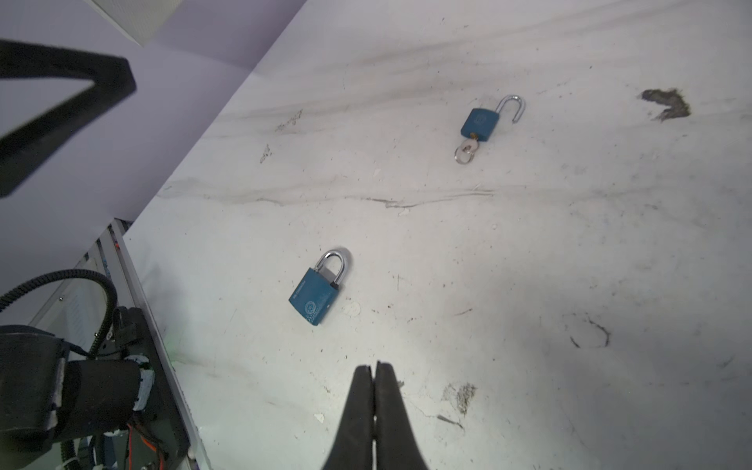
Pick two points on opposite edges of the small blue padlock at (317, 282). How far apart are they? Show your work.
True span ≈ 3.6 cm
Edge pixels: (305, 274), (337, 295)
Span in the image = sqrt((337 - 305)^2 + (295 - 274)^2) = 38 px
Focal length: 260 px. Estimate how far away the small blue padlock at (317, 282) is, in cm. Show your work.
Distance = focal length * true span / span in the image = 260 * 3.6 / 38 = 24.6 cm
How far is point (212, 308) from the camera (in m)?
0.295
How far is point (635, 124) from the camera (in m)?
0.195
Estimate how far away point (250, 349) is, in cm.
25.5
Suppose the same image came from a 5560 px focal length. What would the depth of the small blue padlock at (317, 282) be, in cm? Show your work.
Distance = focal length * true span / span in the image = 5560 * 3.6 / 38 = 526.7 cm
